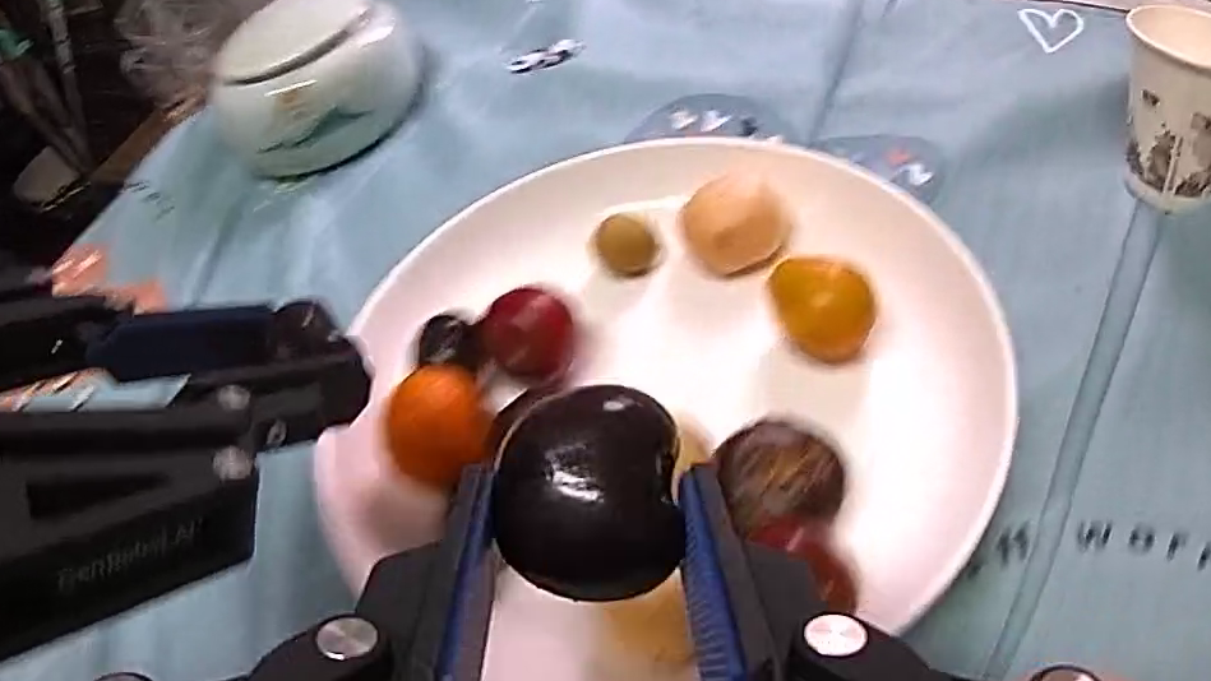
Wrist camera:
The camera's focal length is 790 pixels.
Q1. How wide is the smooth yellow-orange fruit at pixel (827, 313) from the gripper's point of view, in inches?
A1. 1.5 inches

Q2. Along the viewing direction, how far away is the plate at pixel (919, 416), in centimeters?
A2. 26.0 centimeters

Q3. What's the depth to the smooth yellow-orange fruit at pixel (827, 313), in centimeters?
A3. 27.2 centimeters

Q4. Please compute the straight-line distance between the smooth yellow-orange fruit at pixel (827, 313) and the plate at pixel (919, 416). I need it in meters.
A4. 0.050 meters

